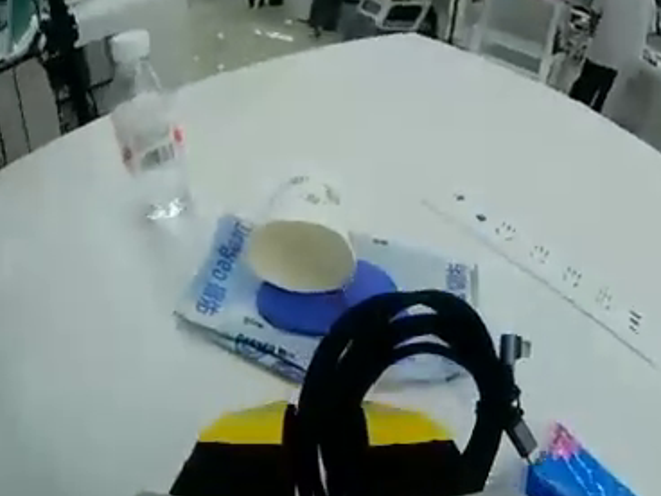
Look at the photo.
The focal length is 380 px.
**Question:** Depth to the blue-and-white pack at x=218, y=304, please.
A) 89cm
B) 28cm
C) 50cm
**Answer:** B

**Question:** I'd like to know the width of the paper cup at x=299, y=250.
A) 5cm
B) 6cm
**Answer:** B

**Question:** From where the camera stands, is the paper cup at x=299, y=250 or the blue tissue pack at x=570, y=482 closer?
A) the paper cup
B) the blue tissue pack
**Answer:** B

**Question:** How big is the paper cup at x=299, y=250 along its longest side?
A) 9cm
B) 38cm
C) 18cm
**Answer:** A

